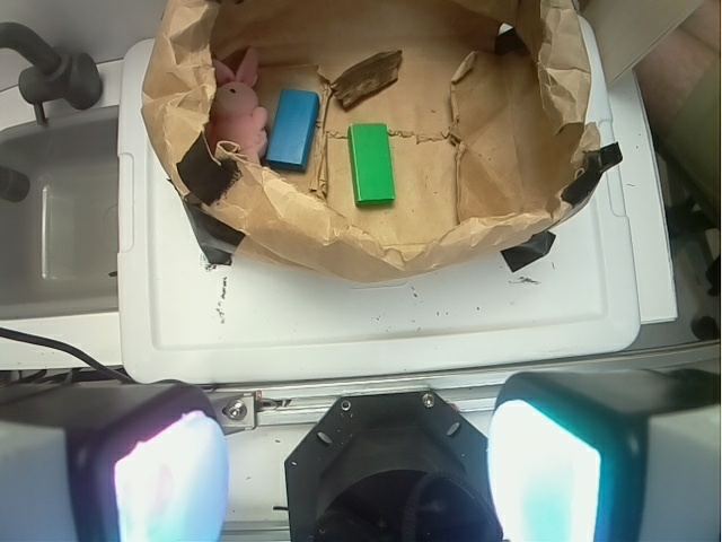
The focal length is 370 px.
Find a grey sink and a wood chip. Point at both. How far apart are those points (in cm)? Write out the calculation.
Grey sink: at (55, 225), depth ≈ 31.8 cm
Wood chip: at (367, 78), depth ≈ 29.3 cm
Gap across the image ≈ 29.9 cm
Depth gap = 31.8 − 29.3 = 2.5 cm
Total distance = √(gap across the image² + depth gap²) = √(29.9² + 2.5²) = 30.0 cm
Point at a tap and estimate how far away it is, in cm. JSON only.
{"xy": [51, 73], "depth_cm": 27.9}
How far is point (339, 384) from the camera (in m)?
0.28
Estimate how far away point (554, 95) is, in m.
0.20
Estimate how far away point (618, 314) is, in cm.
28.1
